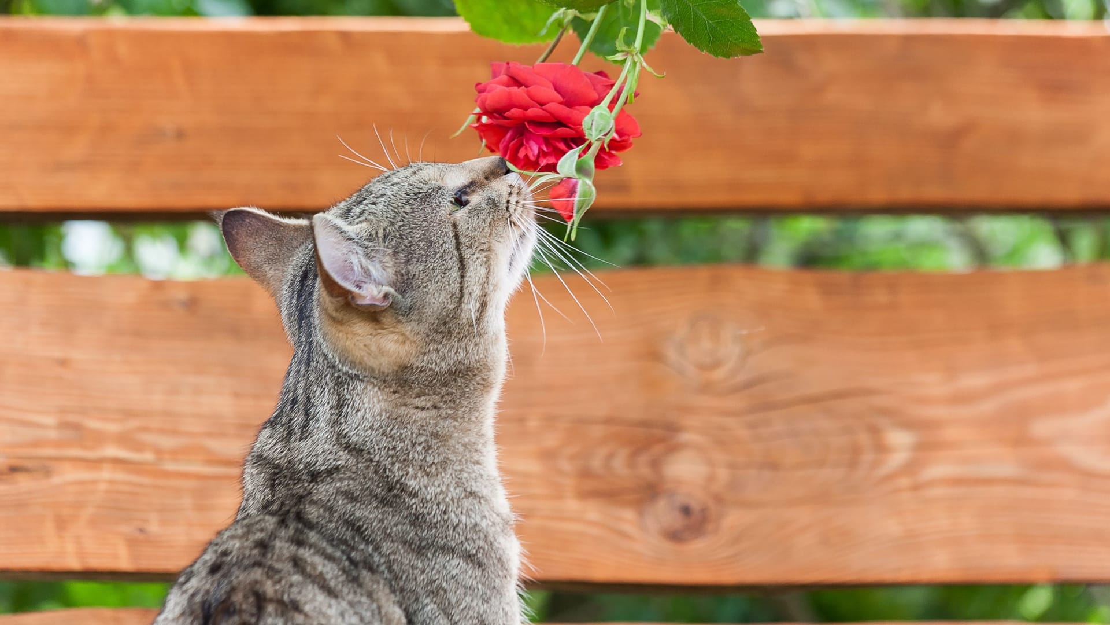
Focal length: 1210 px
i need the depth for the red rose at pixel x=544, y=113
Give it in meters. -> Maybe 0.554 m.
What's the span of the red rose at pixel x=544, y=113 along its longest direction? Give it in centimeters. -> 7.5 cm end to end.
